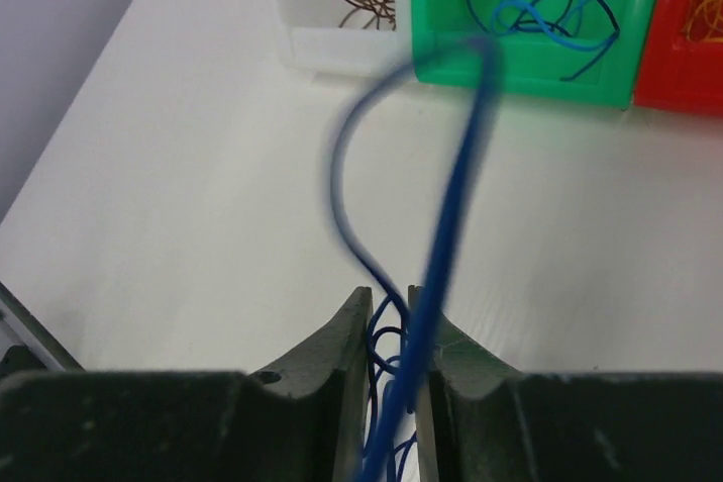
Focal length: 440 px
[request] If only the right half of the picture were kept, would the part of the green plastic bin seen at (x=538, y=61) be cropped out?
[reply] no
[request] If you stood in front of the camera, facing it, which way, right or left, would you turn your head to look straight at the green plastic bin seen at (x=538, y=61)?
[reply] left
